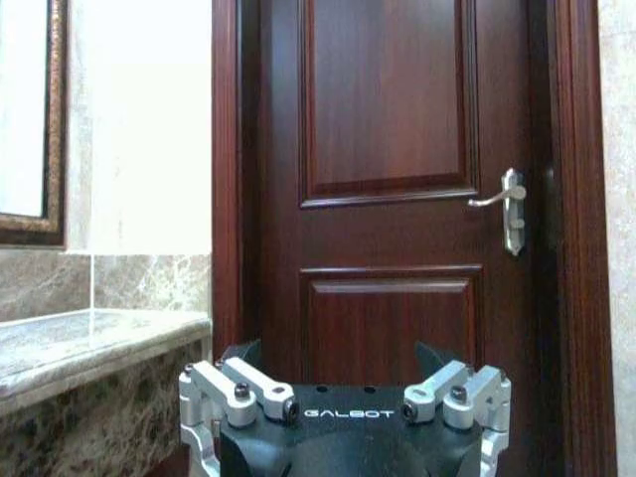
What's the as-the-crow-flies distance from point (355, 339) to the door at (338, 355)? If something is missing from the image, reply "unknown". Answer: Looks like 5.3 cm.
